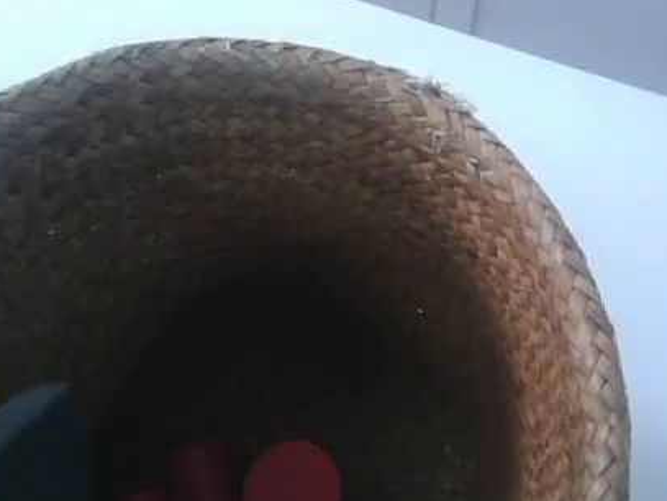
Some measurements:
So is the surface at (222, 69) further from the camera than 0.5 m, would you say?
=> no
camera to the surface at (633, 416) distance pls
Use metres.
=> 0.462
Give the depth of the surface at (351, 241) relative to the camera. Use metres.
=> 0.373
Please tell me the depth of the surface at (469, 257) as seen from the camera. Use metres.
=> 0.311
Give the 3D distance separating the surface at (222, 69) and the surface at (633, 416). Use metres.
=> 0.316
